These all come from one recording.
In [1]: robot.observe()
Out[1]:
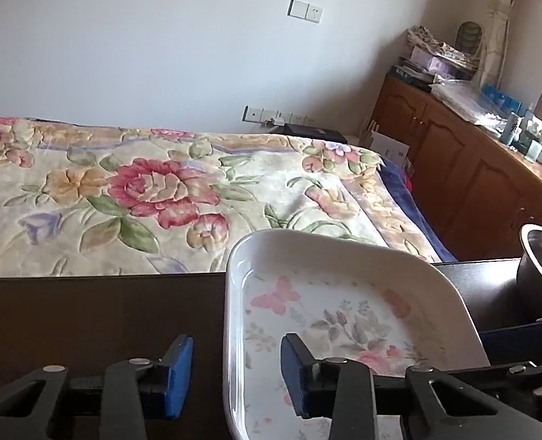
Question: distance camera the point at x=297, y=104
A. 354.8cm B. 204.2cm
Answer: B

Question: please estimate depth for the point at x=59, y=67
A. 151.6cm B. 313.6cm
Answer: A

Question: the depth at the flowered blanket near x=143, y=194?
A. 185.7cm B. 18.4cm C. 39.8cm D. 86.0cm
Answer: D

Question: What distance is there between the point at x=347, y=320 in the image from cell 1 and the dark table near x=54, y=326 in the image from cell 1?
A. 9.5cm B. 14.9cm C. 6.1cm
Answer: B

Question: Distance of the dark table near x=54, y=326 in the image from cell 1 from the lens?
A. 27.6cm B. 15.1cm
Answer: B

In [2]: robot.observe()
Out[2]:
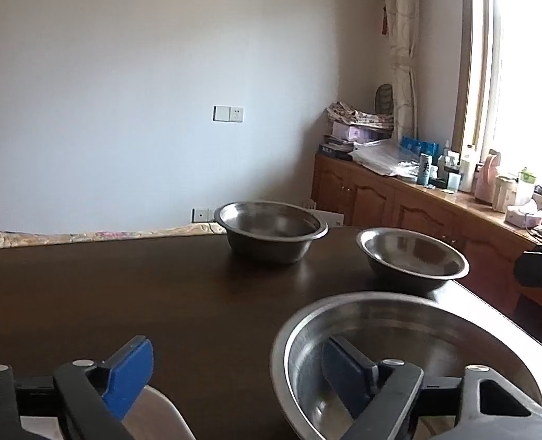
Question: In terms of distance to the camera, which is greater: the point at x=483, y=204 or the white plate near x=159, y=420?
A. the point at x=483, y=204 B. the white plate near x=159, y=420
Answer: A

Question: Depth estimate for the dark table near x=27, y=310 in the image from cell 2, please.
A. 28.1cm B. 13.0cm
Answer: A

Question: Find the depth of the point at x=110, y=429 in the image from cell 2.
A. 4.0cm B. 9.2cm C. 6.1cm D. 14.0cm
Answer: C

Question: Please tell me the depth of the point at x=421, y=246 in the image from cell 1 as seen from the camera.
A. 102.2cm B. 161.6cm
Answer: A

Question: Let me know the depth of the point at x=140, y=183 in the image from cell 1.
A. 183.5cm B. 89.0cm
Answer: B

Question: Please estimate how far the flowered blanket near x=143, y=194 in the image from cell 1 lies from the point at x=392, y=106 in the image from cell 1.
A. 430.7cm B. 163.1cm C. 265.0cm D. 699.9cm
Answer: B

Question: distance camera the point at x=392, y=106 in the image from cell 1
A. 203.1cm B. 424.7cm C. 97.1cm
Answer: A

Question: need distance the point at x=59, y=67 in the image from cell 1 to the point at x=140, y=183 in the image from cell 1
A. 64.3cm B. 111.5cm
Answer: B

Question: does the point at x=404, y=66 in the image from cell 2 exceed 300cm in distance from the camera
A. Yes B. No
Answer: B

